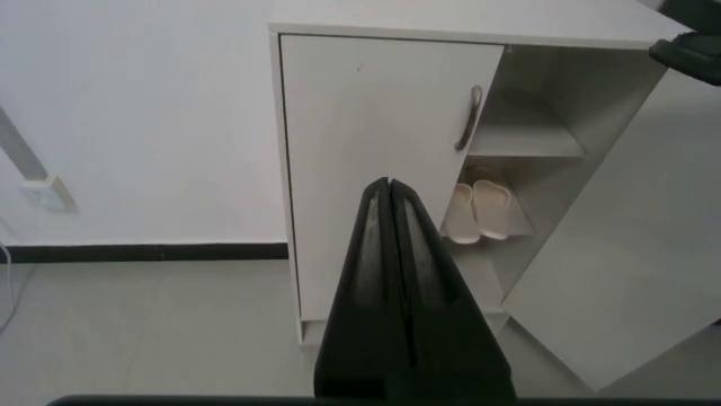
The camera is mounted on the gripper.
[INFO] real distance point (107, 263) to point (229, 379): 547 mm
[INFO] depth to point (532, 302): 874 mm
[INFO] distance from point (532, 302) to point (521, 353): 274 mm
